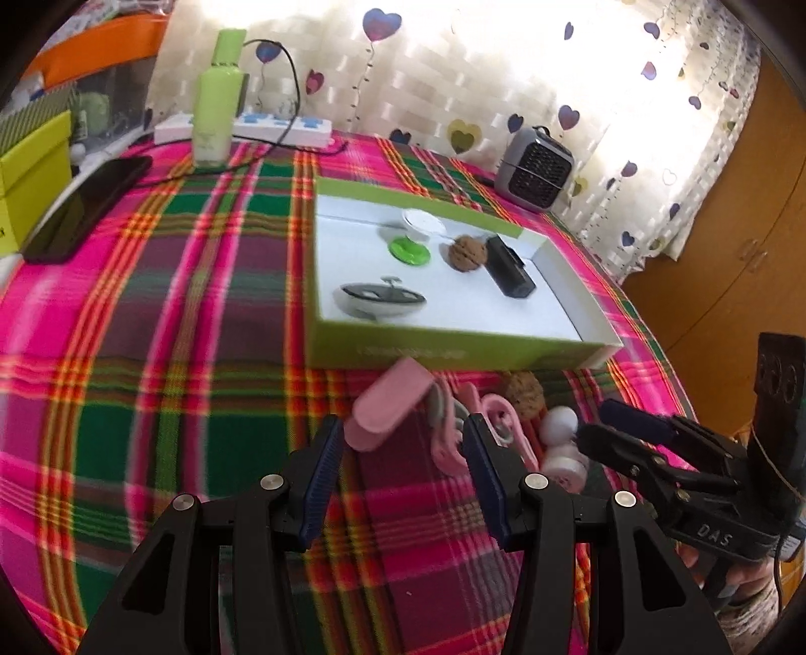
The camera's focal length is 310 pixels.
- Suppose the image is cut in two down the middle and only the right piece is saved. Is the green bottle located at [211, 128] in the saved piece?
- no
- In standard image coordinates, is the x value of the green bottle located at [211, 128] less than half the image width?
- yes
